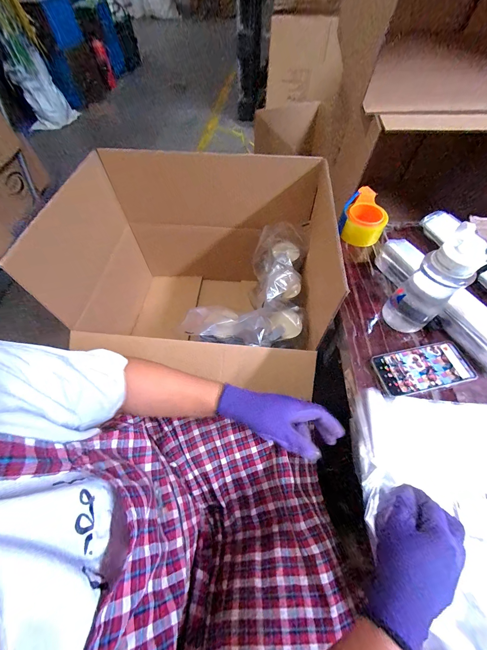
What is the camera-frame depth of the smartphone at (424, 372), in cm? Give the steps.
Opposite edges: (378, 379), (465, 360)
Physical size across the view ≈ 15.9 cm
Apparent size = sqrt((465 - 378)^2 + (379 - 360)^2) = 89 px
Focal length ≈ 260 px
Depth = focal length * physical size / apparent size = 260 * 15.9 / 89 = 46.4 cm
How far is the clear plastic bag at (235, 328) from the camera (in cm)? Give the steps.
Opposite edges: (182, 327), (302, 326)
Physical size across the view ≈ 31.6 cm
Apparent size = sqrt((302 - 182)^2 + (327 - 326)^2) = 120 px
Depth = focal length * physical size / apparent size = 260 * 31.6 / 120 = 68.5 cm
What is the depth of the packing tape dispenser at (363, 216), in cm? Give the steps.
Opposite edges: (363, 186), (363, 247)
Physical size across the view ≈ 15.3 cm
Apparent size = 247 - 186 = 61 px
Depth = focal length * physical size / apparent size = 260 * 15.3 / 61 = 65.2 cm
